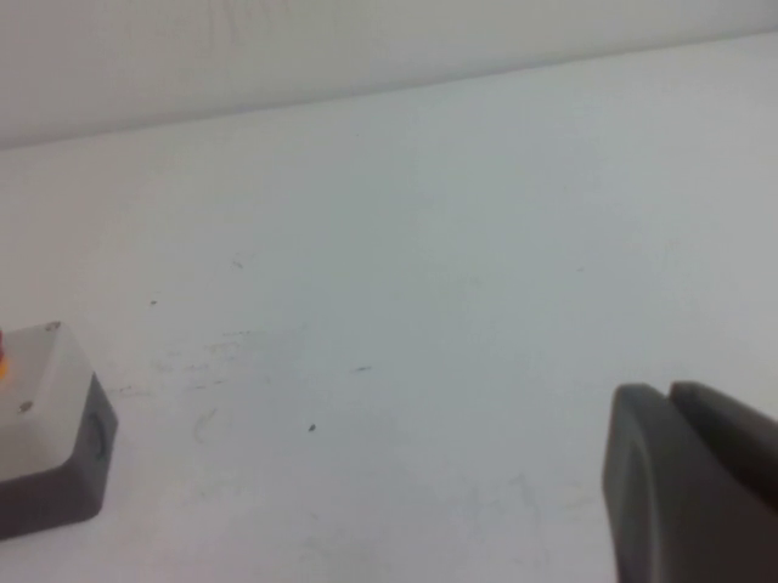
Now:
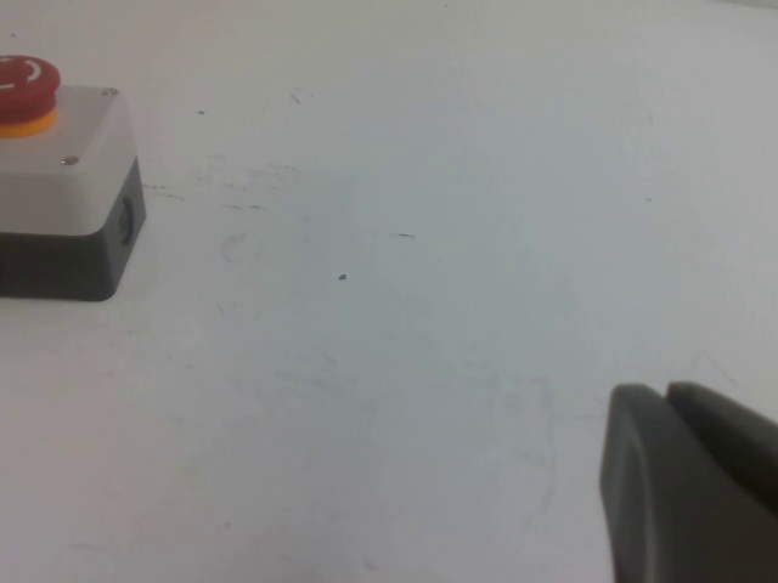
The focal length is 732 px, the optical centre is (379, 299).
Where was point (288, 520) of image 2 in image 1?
out of view
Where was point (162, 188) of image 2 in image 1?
[129, 389]
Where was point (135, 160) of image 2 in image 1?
[93, 376]
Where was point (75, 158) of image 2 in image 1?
[30, 402]
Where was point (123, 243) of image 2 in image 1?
[99, 457]
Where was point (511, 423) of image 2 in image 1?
[498, 531]
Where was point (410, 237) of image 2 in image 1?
[367, 368]
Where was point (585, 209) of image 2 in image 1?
[523, 292]
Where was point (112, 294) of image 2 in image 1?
[99, 509]
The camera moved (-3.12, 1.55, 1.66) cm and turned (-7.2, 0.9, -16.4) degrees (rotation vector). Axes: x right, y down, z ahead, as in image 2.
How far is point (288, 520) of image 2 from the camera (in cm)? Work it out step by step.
In image 1: out of view, so can't triangulate
Depth: about 24.5 cm
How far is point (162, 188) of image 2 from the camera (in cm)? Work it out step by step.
In image 1: (129, 389)
Lens distortion: small
Corrected for the turn = (129, 389) rotated by (7.2, -0.9, 16.4) degrees = (114, 222)
Disparity in x = 114 - 162 = -48 px
Pixels from centre = 114 - 379 = -265 px
Depth = (focal length * move right - pixels from centre * move ahead) / disparity = (732 * (-3.12) - (-265) * 1.66) / (-48) = (-2283.84 - (-439.9)) / (-48) = -1843.94 / (-48) = 38.4 cm
